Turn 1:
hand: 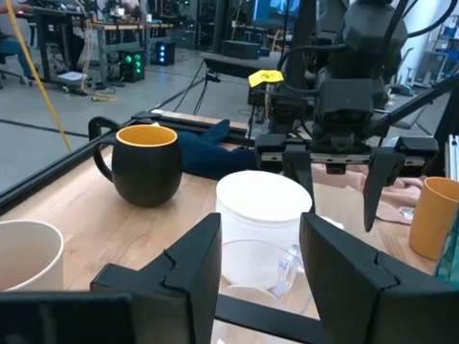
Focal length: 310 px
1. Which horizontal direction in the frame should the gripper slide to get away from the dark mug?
right
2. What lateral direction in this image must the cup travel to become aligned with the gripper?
left
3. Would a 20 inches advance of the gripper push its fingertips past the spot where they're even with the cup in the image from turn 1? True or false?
True.
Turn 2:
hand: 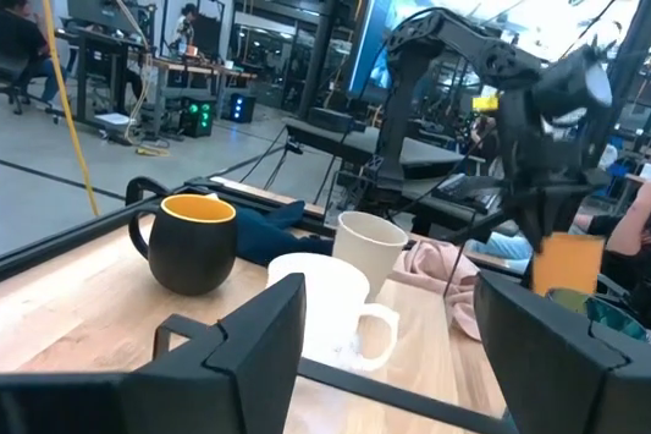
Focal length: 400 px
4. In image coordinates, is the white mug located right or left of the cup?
right
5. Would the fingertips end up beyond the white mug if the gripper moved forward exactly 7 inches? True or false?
False.
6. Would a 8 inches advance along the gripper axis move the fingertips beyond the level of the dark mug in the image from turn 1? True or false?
False.
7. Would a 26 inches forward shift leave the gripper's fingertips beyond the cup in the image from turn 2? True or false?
True.
